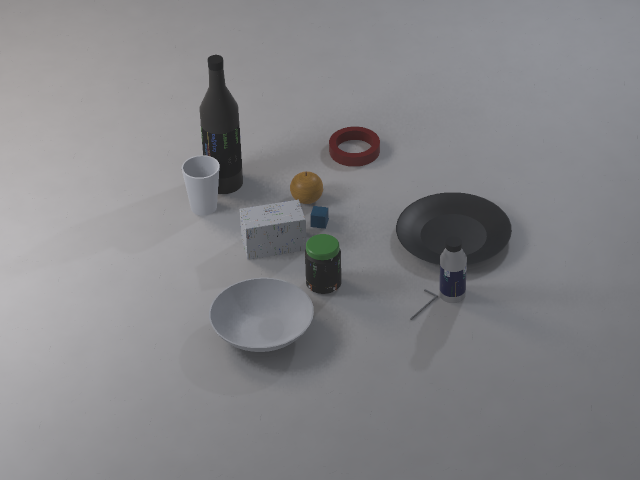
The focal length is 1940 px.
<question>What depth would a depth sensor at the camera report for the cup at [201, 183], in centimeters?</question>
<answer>376 centimeters</answer>
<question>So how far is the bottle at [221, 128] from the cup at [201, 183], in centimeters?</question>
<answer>11 centimeters</answer>
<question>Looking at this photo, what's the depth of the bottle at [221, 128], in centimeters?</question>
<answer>377 centimeters</answer>
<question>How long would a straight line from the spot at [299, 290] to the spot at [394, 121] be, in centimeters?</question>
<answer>61 centimeters</answer>
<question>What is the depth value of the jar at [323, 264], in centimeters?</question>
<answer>358 centimeters</answer>
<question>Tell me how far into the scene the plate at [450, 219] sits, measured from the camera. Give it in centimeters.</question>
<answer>379 centimeters</answer>
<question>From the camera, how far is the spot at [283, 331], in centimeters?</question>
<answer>356 centimeters</answer>
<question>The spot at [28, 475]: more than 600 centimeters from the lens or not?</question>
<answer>nope</answer>
